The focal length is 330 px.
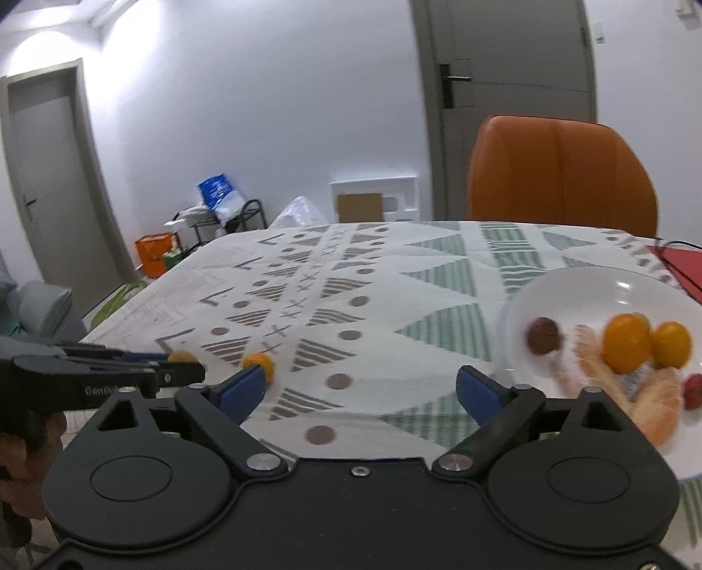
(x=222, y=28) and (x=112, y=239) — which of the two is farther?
(x=112, y=239)

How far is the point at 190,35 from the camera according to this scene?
1387mm

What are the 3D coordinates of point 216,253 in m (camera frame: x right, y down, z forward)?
(-0.236, -0.060, 0.499)

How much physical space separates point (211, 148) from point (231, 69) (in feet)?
1.764

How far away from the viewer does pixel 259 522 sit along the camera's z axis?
40mm

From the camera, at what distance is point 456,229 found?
43.6cm

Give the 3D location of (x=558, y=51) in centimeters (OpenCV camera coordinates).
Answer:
(95.1, -115.2, 104.0)

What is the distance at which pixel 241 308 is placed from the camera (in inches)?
12.74

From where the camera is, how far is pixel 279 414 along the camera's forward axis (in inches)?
8.17

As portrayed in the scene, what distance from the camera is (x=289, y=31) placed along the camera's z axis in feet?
4.335

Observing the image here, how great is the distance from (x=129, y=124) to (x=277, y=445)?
9.018 ft

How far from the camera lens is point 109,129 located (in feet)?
6.070

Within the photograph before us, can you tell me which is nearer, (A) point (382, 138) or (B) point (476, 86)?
(B) point (476, 86)

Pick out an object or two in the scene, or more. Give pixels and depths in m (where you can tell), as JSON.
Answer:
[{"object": "loose orange fruit", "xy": [260, 360]}, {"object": "dark reddish-brown round fruit", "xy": [544, 335], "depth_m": 0.196}, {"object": "small red fruit", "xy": [694, 391]}]

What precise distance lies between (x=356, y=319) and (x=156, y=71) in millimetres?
2441

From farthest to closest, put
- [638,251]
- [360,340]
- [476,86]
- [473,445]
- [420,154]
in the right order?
[420,154]
[476,86]
[638,251]
[360,340]
[473,445]

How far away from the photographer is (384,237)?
0.440 m

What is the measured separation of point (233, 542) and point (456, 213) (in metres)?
1.737
